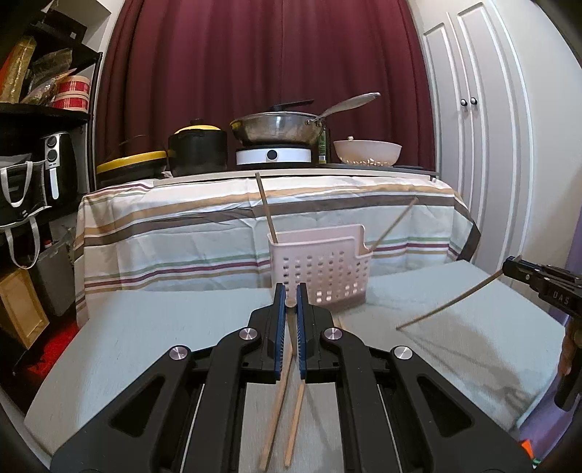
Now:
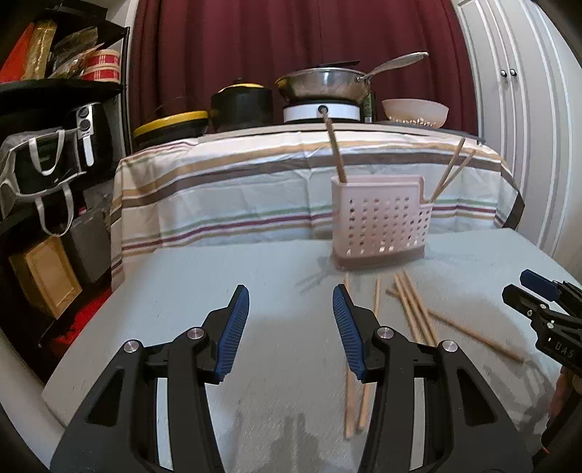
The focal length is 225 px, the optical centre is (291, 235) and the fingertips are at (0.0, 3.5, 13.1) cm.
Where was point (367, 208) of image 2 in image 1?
[300, 265]
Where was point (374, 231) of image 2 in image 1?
[310, 285]
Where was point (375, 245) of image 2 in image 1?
[311, 296]
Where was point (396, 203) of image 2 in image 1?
[330, 257]
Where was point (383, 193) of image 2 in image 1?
[316, 249]
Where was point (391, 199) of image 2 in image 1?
[324, 255]
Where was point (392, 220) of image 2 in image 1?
[327, 273]
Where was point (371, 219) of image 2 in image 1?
[305, 274]
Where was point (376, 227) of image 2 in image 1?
[311, 281]
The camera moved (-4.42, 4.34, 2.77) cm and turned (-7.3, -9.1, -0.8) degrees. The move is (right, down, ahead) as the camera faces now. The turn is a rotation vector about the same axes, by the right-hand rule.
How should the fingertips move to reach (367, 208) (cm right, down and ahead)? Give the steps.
In image 1: (300, 265)
Lens distortion: too large to triangulate
Estimated depth ≈ 32.6 cm
Right of the camera ≈ 11.6 cm
Down from the camera ≈ -4.0 cm
From the fingertips = (right, down, depth) − fingertips = (11.6, -4.0, 32.6) − (0.0, 3.5, 13.1) = (11.6, -7.5, 19.5) cm
Between the fingers? no
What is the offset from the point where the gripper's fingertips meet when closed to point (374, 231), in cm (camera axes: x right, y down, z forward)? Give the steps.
In image 1: (310, 285)
Lens distortion: too large to triangulate
Estimated depth ≈ 34.3 cm
Right of the camera ≈ 13.5 cm
Down from the camera ≈ -0.5 cm
From the fingertips = (right, down, depth) − fingertips = (13.5, -0.5, 34.3) − (0.0, 3.5, 13.1) = (13.5, -4.0, 21.2) cm
Between the fingers? no
